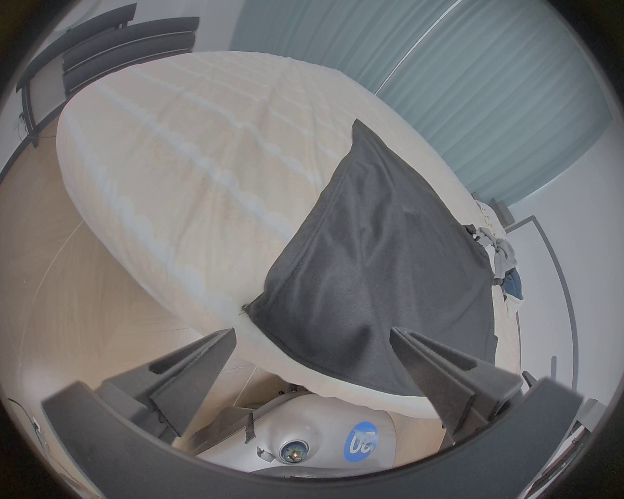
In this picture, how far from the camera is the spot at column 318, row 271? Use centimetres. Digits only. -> 12.5
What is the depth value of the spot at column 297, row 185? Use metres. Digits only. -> 0.161
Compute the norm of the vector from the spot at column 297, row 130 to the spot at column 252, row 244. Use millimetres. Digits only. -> 183
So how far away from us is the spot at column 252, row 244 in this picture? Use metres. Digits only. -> 0.119
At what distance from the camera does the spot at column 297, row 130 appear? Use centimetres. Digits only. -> 20.3
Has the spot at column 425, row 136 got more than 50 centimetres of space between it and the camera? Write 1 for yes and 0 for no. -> 1
